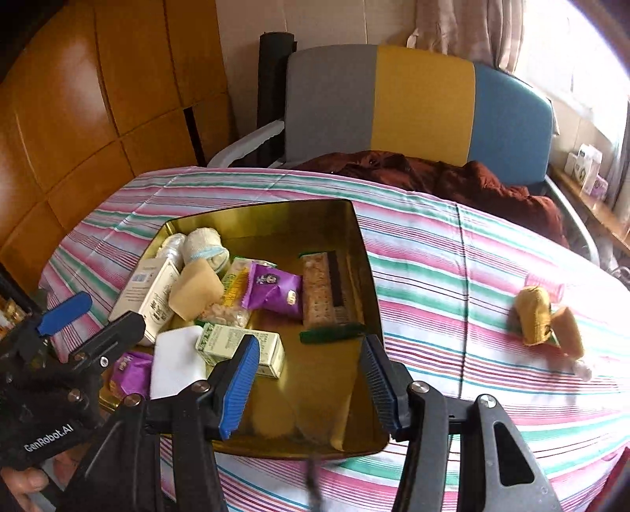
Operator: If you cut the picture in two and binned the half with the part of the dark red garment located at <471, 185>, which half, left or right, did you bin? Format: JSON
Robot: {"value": "right"}
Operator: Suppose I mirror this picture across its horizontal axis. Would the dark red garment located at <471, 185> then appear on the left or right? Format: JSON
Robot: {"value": "right"}
